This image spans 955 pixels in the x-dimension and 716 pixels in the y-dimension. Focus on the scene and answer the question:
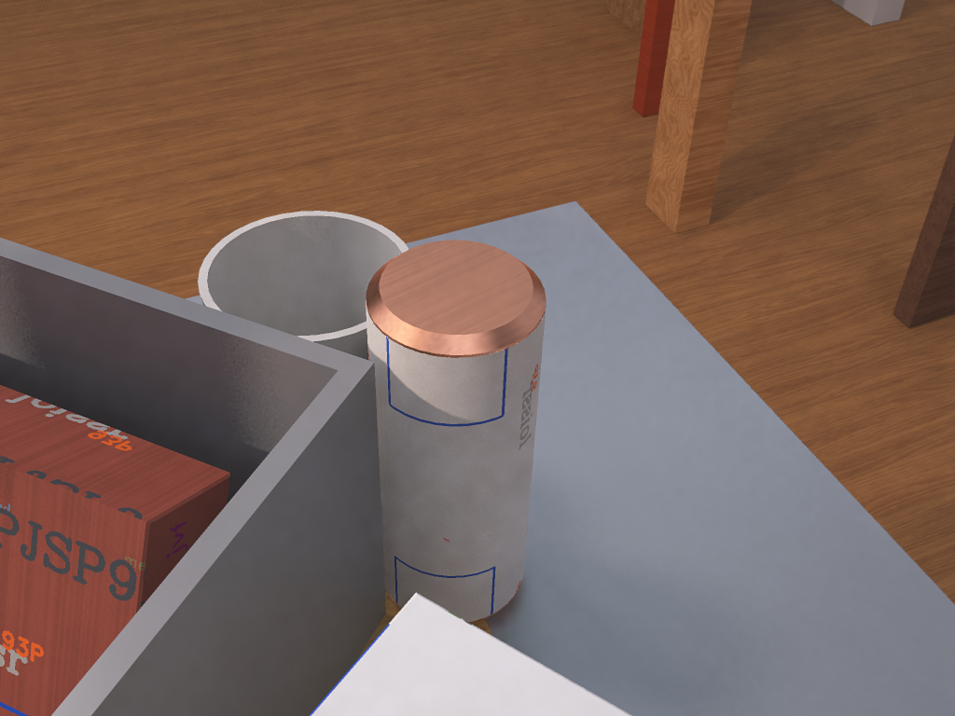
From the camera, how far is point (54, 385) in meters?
0.394

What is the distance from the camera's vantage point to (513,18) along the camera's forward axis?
2.318m

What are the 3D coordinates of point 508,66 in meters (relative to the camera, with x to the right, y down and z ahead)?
(0.059, -0.553, 2.160)

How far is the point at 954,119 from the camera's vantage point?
2050 millimetres

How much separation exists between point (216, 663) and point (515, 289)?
131 millimetres

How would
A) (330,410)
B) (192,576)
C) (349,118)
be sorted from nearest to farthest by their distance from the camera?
(192,576)
(330,410)
(349,118)

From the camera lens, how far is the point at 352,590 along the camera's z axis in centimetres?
36.7

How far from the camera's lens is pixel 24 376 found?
39.9 cm

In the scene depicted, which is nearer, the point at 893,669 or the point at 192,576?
the point at 192,576

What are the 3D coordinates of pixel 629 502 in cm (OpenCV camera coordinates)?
(6.0, 5.7, 45.0)

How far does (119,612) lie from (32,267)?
114mm

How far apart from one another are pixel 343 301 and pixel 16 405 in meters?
0.121

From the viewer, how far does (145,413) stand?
1.247ft

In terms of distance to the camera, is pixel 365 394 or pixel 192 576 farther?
pixel 365 394

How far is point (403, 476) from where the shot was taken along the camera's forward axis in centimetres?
35.5

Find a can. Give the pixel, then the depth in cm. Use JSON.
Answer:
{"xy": [455, 420], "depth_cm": 33.2}

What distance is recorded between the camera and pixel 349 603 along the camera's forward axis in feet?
1.208

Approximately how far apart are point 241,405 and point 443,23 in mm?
2054
